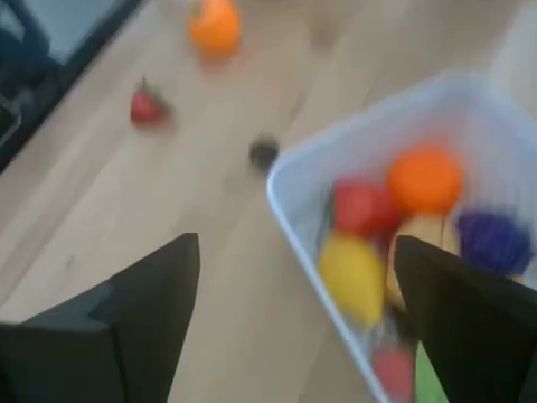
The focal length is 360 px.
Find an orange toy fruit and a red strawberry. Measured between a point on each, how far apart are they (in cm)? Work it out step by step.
Orange toy fruit: pixel (426, 171), depth ≈ 24.6 cm
Red strawberry: pixel (148, 105), depth ≈ 32.3 cm
Offset across the image ≈ 22.4 cm
Depth offset = 32.3 − 24.6 = 7.7 cm
Total distance = √(offset across the image² + depth offset²) = √(22.4² + 7.7²) = 23.7 cm
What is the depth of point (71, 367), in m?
0.047
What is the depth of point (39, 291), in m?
0.293
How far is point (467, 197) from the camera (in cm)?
25.1
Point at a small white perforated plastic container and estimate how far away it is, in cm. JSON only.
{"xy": [526, 179], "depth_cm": 22.0}
